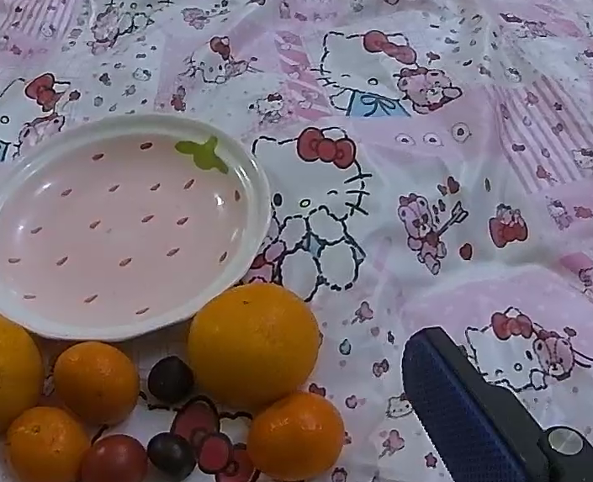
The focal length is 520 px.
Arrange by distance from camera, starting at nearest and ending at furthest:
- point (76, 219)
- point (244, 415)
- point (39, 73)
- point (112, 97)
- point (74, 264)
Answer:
point (244, 415), point (74, 264), point (76, 219), point (112, 97), point (39, 73)

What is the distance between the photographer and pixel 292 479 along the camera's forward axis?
21.7 centimetres

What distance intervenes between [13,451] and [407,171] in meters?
0.288

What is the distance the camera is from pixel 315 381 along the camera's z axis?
10.30 inches

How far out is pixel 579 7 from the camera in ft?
1.670

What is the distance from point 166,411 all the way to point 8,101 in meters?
0.330

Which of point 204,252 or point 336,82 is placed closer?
point 204,252

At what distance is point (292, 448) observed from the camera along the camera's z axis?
0.215 meters

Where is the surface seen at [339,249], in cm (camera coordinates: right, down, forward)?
(2.6, 0.5, 30.8)

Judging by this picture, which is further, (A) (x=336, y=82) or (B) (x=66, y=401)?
(A) (x=336, y=82)

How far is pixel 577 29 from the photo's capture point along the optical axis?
470 mm

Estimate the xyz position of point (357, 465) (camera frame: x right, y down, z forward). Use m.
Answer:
(0.032, 0.103, 0.225)

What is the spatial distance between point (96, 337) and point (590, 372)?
0.262 m

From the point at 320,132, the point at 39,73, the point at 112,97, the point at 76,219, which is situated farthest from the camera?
the point at 39,73

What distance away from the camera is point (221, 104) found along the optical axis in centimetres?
41.1

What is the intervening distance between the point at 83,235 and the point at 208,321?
140 millimetres

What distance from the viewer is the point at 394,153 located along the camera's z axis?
356 millimetres

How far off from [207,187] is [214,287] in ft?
0.326

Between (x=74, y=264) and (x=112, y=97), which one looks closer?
(x=74, y=264)

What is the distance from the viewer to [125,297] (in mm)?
298

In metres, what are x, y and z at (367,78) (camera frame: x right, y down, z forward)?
(0.064, -0.137, 0.432)

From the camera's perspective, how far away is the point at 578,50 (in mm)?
434

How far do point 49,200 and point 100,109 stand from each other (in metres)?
0.104
